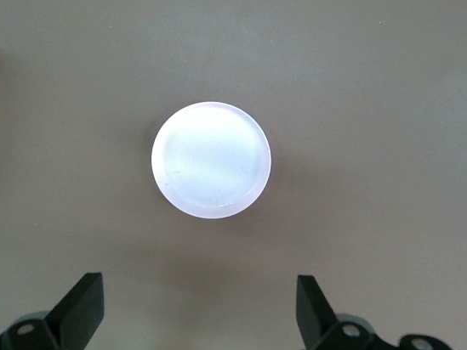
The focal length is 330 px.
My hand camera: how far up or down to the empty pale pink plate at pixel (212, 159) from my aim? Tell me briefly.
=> Offset is 2.4 cm up.
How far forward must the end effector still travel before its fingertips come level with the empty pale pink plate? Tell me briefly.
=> Around 36.6 cm forward.
